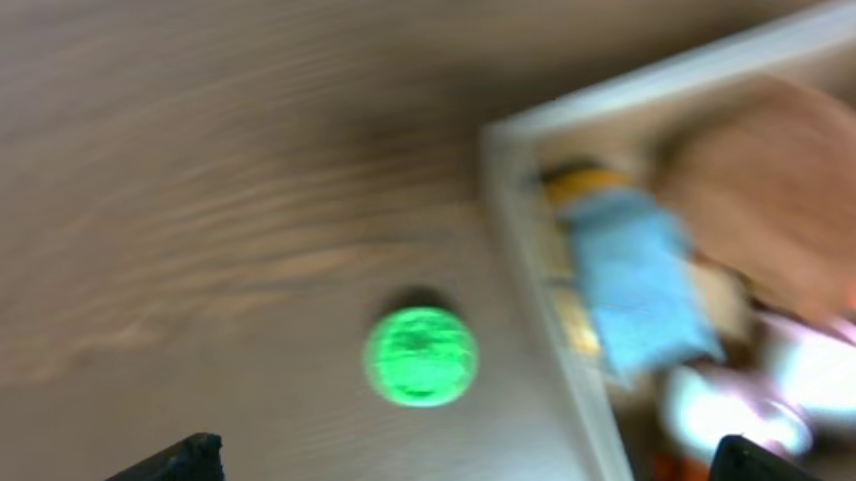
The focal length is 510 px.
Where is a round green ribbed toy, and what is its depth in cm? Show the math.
Pixel: (421, 345)
Edges: (420, 307), (420, 406)
Size in the image = 406 - 307 = 99 px
Real size ≈ 5.2 cm
Distance from the camera = focal length × real size / size in the image = 510 × 5.2 / 99 = 26.8 cm
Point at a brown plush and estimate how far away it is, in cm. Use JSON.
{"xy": [784, 188], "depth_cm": 21.5}
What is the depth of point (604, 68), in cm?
30.4
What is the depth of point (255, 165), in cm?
30.5
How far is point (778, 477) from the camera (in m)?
0.076
